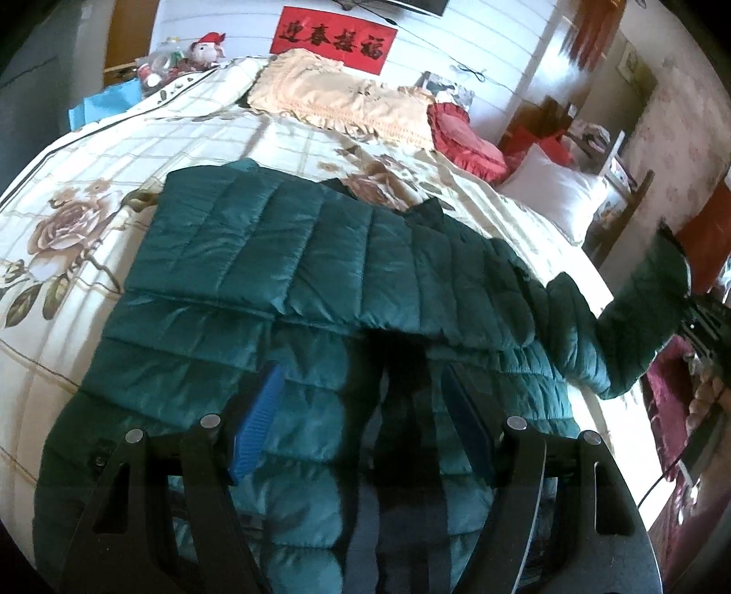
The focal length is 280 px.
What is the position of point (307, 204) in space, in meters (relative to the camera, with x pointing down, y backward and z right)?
(-0.090, -0.253, -0.051)

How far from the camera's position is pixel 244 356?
167 millimetres

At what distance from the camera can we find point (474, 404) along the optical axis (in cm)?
8.2

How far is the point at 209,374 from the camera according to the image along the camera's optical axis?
15.1 centimetres

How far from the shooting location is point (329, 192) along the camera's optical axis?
0.906ft

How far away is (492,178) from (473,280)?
0.823 m

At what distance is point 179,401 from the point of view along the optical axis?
0.133 metres

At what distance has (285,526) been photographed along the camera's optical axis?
0.347ft

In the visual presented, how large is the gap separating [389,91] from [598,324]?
1.035 m

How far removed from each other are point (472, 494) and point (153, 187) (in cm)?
48.3

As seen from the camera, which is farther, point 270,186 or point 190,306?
point 270,186

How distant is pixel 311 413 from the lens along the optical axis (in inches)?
6.14

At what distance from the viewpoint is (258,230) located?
21.7cm

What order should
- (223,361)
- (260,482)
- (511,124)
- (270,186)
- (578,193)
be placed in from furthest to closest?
(511,124) → (578,193) → (270,186) → (223,361) → (260,482)

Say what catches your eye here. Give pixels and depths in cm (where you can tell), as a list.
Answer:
- teal quilted puffer jacket (293, 256): 21.0 cm
- white pillow (552, 192): 75.3 cm
- beige pillow (338, 101): 75.9 cm
- floral cream quilt (114, 183)
- red cushion (461, 133): 87.6 cm

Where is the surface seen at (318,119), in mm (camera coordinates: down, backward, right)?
(-583, -772, -139)

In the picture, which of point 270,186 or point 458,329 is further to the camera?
point 270,186

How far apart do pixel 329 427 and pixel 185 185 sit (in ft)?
0.847
